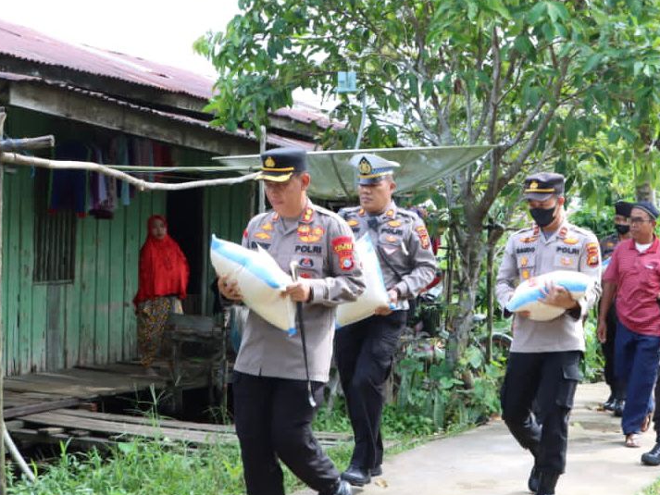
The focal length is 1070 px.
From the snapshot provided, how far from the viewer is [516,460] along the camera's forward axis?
693 centimetres

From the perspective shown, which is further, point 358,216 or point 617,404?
point 617,404

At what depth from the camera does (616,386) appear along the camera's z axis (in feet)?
29.7

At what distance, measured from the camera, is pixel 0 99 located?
7.21 m

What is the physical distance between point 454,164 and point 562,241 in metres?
2.16

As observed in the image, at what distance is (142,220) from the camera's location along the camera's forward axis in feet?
38.4

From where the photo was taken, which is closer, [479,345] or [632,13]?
[632,13]

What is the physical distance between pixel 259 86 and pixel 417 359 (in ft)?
8.33

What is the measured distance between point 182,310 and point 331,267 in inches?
317

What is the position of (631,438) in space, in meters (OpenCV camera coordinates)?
(2.15, 1.36, 7.65)

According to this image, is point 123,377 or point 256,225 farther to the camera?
point 123,377

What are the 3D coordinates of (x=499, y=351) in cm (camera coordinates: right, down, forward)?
(156, 96, 988)

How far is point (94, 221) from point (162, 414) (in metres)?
2.29

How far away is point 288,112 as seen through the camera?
12.8 m

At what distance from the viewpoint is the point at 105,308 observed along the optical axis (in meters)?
11.2

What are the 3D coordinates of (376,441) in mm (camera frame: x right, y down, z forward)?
(268, 1125, 6194)

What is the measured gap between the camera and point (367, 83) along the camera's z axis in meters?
9.26

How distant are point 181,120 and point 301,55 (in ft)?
3.78

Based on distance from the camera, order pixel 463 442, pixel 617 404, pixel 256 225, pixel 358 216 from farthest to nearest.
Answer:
pixel 617 404
pixel 463 442
pixel 358 216
pixel 256 225

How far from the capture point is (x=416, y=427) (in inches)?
316

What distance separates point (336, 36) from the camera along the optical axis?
355 inches

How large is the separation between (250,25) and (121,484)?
4.05m

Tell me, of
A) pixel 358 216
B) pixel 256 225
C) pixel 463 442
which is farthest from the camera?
pixel 463 442
